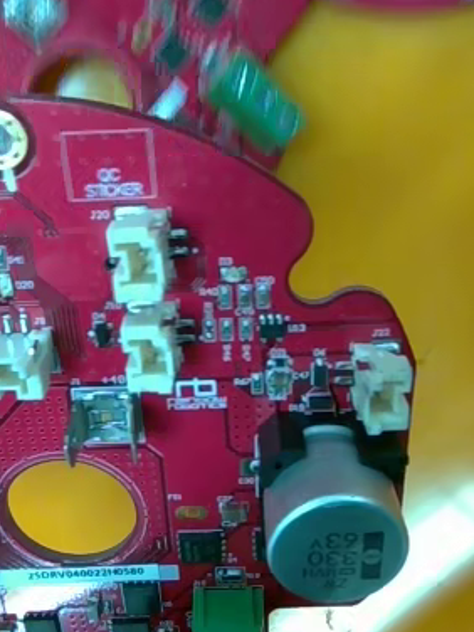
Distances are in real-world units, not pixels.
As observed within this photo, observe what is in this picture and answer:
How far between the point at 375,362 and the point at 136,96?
6.6 centimetres

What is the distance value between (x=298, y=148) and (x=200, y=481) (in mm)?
67

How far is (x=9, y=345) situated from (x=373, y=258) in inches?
3.00

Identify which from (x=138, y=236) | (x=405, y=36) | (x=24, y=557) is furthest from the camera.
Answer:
(x=405, y=36)

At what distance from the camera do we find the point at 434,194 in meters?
0.134

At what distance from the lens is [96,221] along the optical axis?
0.288 ft

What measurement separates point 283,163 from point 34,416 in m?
0.068

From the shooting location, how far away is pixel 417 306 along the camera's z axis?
0.139 metres

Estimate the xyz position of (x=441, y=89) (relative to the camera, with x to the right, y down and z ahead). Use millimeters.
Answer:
(39, -43, 129)

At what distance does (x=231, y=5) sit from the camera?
0.119 metres

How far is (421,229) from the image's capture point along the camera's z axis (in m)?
0.135

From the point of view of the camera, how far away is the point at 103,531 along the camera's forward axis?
0.143 meters

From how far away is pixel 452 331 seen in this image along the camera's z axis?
0.462 ft

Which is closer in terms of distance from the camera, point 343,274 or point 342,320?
point 342,320

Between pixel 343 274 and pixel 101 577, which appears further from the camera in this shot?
pixel 343 274

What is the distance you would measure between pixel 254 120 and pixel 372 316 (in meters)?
0.042

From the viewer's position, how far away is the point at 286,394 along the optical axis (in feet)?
0.320

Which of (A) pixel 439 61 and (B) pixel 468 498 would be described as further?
(B) pixel 468 498

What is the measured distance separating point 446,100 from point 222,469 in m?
0.083

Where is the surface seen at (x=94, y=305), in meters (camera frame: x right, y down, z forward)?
(-0.020, -0.001, 0.092)

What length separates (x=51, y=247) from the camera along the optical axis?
89 mm

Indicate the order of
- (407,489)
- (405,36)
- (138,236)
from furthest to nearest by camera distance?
(407,489) → (405,36) → (138,236)

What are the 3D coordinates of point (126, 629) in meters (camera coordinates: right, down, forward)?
(-0.019, 0.054, 0.111)
